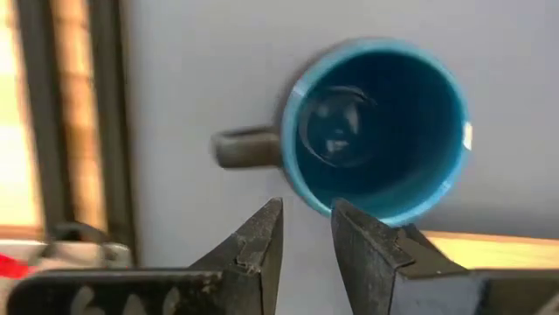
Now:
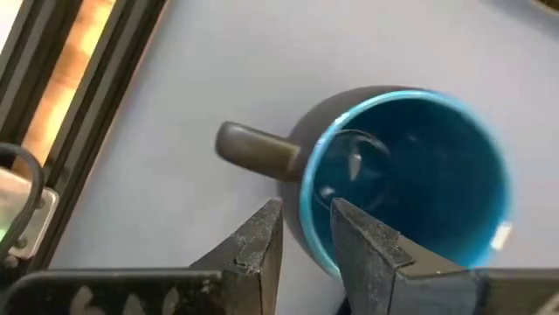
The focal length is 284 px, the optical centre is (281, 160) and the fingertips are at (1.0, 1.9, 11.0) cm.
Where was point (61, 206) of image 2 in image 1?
[131, 254]
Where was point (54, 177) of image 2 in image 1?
[112, 233]
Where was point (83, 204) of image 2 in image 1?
[141, 247]
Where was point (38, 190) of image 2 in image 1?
[106, 247]
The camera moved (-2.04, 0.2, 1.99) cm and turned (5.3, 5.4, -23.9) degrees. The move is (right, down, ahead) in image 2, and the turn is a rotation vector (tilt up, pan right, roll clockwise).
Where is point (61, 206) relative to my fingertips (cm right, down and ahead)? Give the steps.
Match in image 1: (131, 254)
Lens distortion: small
Corrected for the turn = (131, 254) rotated by (-5.3, -5.4, 23.9) degrees = (57, 208)
Parallax in x = 57 - 61 = -4 px, too small to triangulate
Depth by eye ≈ 19.4 cm
Right of the camera ≈ -15.3 cm
Down from the camera ≈ 3.2 cm
Offset = (right, down, depth) - fingertips = (-15.3, 3.2, 19.4) - (1.0, 1.9, 11.0) = (-16.3, 1.3, 8.4) cm
Would closing now pinch that exact spot? no
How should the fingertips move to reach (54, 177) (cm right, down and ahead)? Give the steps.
Match in image 1: (112, 233)
Lens distortion: small
Corrected for the turn = (112, 233) rotated by (-5.3, -5.4, 23.9) degrees = (48, 179)
Parallax in x = 48 - 54 = -6 px, too small to triangulate
Depth by eye ≈ 19.3 cm
Right of the camera ≈ -15.7 cm
Down from the camera ≈ 1.2 cm
Offset = (right, down, depth) - fingertips = (-15.7, 1.2, 19.3) - (1.0, 1.9, 11.0) = (-16.7, -0.7, 8.3) cm
Would closing now pinch that exact spot? no
